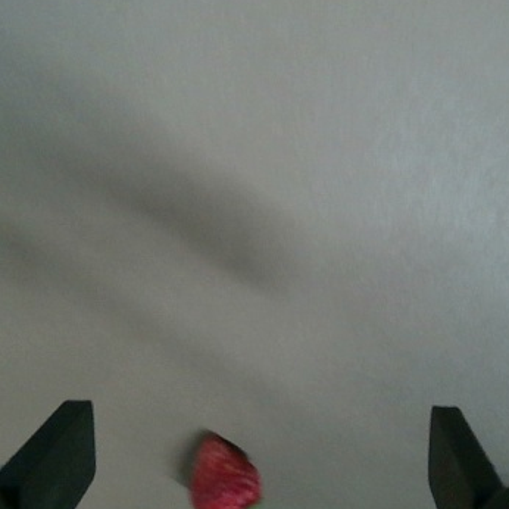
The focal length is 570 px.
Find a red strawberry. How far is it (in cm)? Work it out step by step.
Pixel: (227, 484)
Edges: (194, 507), (246, 455)
Apparent span = √((246 − 194)² + (507 − 455)²) = 74 px
Actual span ≈ 3.0 cm
Distance from the camera = focal length × actual span / apparent span = 570 × 3.0 / 74 = 23.1 cm
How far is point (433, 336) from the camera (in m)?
0.260
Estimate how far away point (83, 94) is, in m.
0.216
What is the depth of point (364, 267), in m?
0.247
